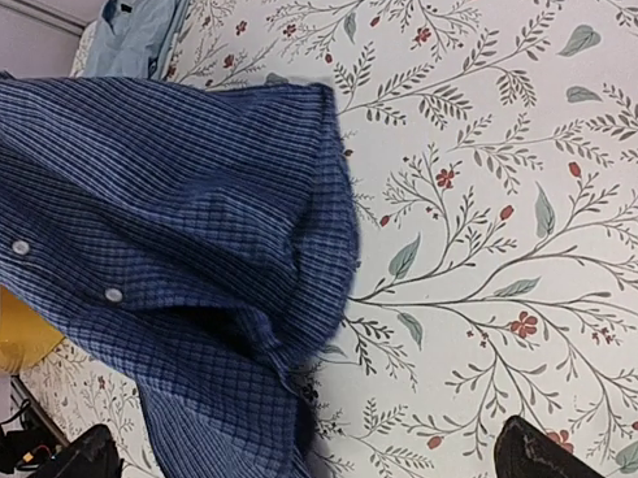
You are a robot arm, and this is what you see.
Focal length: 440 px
[request] Teleop here — fingers closer to the floral table cover @ (520,64) or the shirt @ (173,221)?
[reply] the shirt
